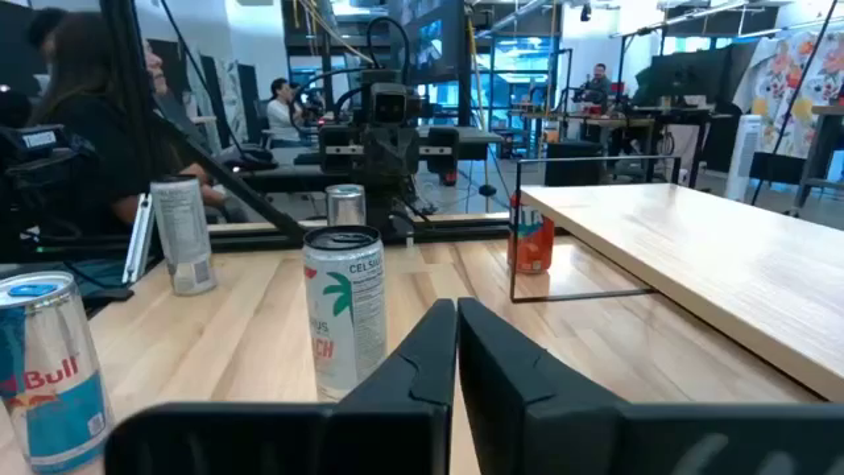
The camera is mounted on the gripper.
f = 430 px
Q: Should the silver can located at (344, 248) go down or up in the frame in order to reach the blue Red Bull can located at (54, 397)?
A: down
Q: which direction does the silver can located at (344, 248) need to be dragged to reach the blue Red Bull can located at (54, 397), right or left?
A: left
Q: If the camera-carrying gripper advances 0.2 metres, do the fingertips travel past the point even with the silver can located at (344, 248)? Reply YES or NO.
A: YES
